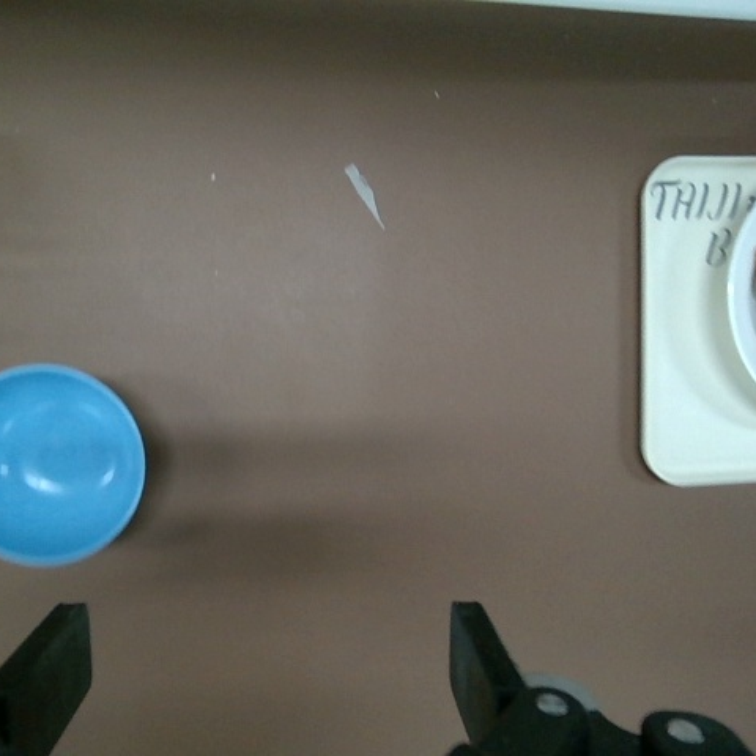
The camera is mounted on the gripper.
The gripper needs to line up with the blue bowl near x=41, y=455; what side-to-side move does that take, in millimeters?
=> left by 187 millimeters
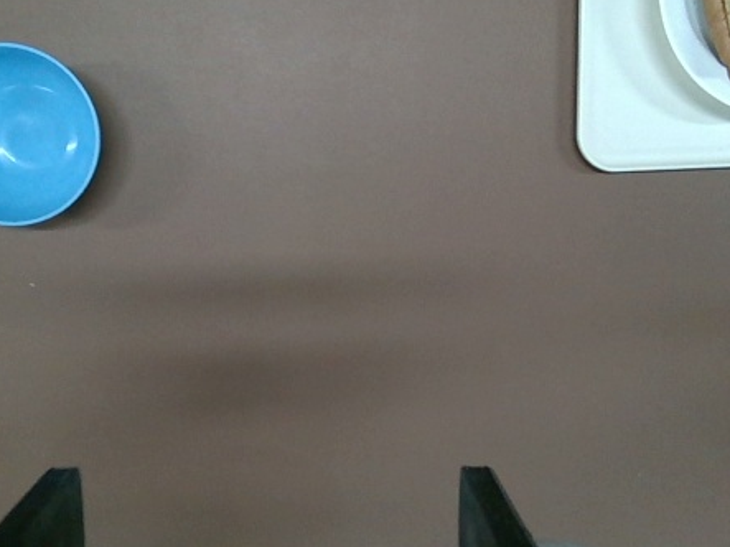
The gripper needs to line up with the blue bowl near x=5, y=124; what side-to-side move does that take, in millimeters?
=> left by 236 millimeters
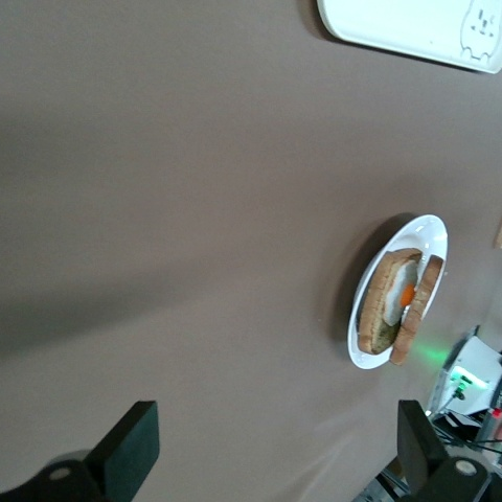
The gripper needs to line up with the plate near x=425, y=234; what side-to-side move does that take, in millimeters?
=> right by 171 millimeters
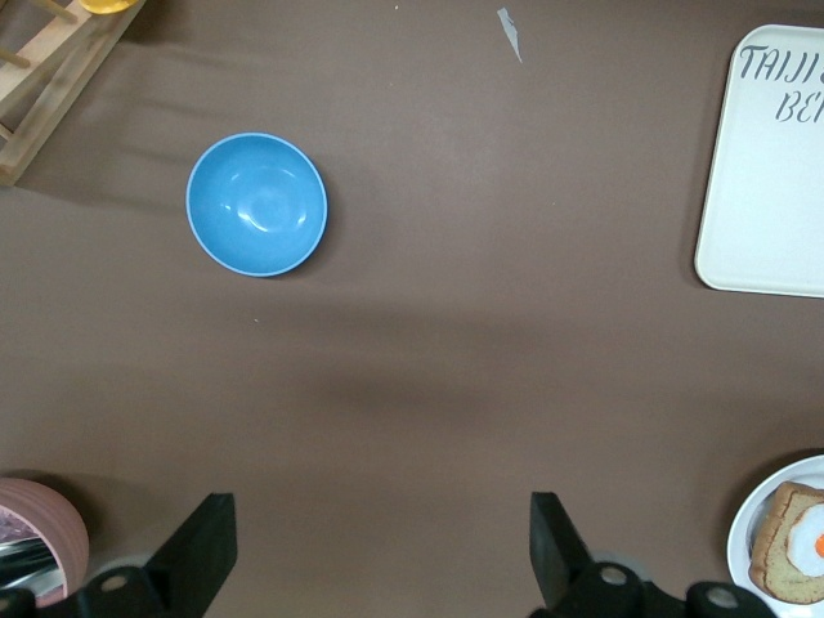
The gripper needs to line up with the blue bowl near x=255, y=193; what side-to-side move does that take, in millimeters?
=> left by 155 millimeters
